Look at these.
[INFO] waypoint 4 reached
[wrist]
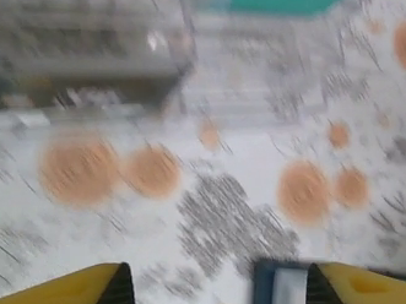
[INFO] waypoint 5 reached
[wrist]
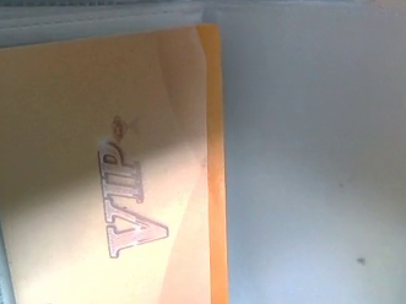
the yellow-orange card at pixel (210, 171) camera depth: 4.7 in
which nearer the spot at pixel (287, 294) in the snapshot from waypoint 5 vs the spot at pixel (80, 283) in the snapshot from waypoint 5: The spot at pixel (80, 283) in the snapshot from waypoint 5
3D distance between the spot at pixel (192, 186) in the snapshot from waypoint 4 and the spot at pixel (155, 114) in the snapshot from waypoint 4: 1.9 in
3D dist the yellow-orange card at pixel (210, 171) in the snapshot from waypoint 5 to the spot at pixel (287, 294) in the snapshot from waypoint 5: 1.7 in
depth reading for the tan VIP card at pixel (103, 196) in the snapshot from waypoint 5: 4.0 in
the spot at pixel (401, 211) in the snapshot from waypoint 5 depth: 4.2 in
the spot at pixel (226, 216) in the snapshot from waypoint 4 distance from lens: 11.4 in
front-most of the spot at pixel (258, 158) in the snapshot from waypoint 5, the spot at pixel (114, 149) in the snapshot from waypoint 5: The spot at pixel (114, 149) in the snapshot from waypoint 5
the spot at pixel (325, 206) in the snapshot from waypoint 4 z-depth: 12.8 in
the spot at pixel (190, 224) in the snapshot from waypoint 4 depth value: 11.0 in
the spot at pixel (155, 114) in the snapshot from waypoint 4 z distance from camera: 11.0 in
